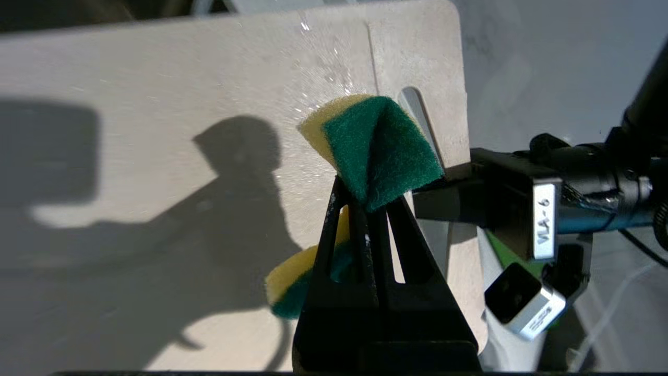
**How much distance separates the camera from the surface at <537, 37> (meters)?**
around 0.420 meters

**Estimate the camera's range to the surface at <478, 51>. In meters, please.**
around 0.465 meters

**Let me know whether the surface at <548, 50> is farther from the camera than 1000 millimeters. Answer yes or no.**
no

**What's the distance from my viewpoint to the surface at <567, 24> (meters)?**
around 0.398 meters

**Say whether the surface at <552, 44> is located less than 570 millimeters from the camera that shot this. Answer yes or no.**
yes

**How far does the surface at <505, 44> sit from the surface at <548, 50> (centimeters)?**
around 5.1 centimeters

